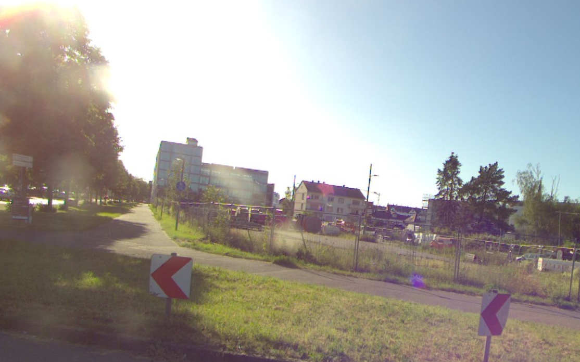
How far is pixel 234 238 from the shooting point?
2229 centimetres

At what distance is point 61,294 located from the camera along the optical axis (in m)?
7.71

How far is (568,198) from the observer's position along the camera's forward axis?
65.1 meters

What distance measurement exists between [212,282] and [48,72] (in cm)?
1573

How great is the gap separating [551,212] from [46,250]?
6589 centimetres

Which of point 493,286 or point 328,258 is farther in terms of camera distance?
point 328,258

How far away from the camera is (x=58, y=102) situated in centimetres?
2481

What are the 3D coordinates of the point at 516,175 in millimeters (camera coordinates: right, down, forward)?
(31795, -824, 69508)

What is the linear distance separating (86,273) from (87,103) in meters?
16.1

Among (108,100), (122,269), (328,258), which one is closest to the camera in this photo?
(122,269)

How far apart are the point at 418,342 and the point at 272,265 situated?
1087 centimetres

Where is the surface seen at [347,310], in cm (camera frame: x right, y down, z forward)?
(106, 230, 926)

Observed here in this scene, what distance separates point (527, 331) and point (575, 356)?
1.86m

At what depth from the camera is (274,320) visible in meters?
7.29

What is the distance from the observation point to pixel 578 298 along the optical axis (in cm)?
1429

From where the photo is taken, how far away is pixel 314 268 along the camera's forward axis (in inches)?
682

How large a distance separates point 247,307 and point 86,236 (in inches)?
623

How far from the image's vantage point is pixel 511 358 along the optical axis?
6170 millimetres

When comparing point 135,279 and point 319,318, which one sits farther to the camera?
point 135,279

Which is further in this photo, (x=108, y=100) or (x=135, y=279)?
(x=108, y=100)

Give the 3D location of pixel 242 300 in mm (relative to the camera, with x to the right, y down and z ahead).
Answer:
(-845, 2101, 9303)

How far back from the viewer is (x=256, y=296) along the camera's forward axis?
9.92 m

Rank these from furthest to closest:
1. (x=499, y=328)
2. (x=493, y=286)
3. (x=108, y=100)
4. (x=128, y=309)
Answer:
1. (x=108, y=100)
2. (x=493, y=286)
3. (x=128, y=309)
4. (x=499, y=328)
